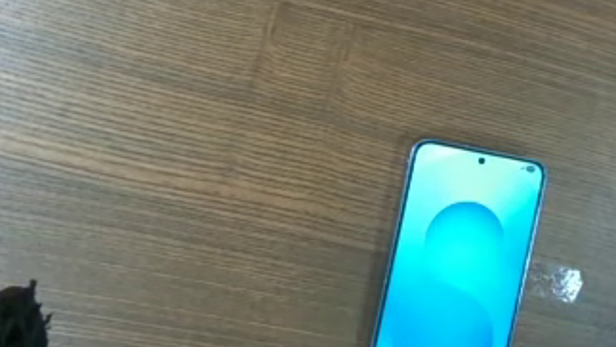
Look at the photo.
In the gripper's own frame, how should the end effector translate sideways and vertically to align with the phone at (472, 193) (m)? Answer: 0.062 metres to the right, 0.098 metres down
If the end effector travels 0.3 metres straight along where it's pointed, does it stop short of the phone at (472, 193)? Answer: no
